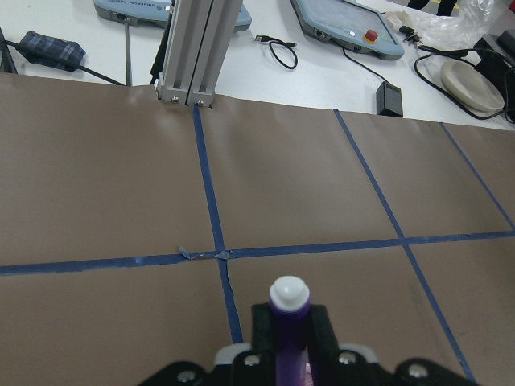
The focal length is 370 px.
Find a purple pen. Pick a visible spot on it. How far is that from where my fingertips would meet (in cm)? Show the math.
Where the fingertips would meet: pixel (288, 328), depth ≈ 16.0 cm
Purple pen: pixel (288, 291), depth ≈ 14.4 cm
Forward = object depth − fingertip depth = 14.4 − 16.0 = -1.6 cm
Right of the fingertips ≈ -0.1 cm
Down from the fingertips ≈ -2.0 cm
Straight-line distance = √(forward² + right² + down²) = √((-1.6)² + (-0.1)² + (-2.0)²) = 2.6 cm
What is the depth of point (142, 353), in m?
0.30
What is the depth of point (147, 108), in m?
0.46
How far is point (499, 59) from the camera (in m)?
0.99
